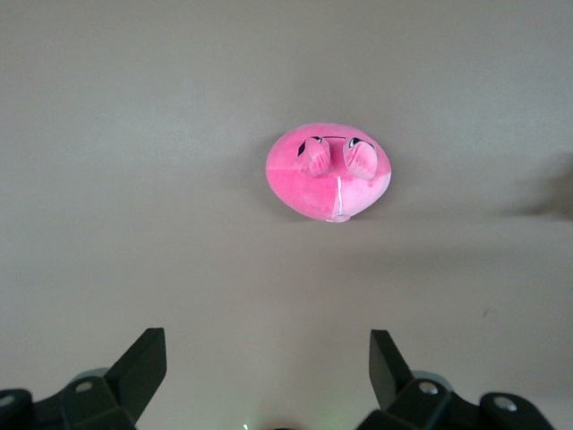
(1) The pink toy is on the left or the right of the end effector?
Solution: In the photo, the pink toy is found to the right of the gripper.
